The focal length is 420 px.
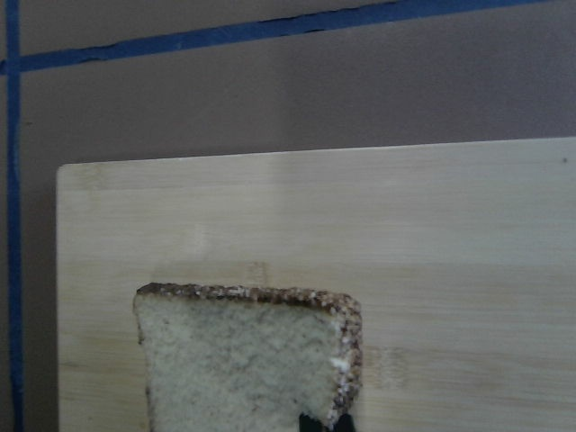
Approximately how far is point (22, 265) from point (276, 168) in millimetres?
172

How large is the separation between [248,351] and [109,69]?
0.627 ft

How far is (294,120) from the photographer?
0.22m

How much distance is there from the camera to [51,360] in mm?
246

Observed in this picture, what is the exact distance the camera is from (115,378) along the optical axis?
0.720ft

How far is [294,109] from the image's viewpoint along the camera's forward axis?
0.725 ft

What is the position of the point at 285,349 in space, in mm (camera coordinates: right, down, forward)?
(-1, 46, 143)

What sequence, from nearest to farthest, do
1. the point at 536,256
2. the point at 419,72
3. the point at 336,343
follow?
the point at 336,343 < the point at 536,256 < the point at 419,72

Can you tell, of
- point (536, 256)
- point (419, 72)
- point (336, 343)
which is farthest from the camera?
point (419, 72)

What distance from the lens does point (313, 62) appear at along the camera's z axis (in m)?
0.22

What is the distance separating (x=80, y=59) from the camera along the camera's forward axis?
0.25 metres

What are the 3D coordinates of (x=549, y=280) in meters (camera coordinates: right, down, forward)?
(0.113, 0.029, 0.180)

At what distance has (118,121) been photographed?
0.24 m

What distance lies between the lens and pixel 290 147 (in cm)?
22.1

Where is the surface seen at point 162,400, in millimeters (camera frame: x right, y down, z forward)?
(-49, 72, 160)

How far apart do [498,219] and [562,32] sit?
9.5 cm

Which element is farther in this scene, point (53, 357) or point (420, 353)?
point (53, 357)

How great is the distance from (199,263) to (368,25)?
5.92 inches

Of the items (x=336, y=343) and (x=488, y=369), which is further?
(x=488, y=369)

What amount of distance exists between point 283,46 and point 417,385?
0.599 feet

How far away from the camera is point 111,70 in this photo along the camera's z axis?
0.808 ft

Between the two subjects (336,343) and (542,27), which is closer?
(336,343)
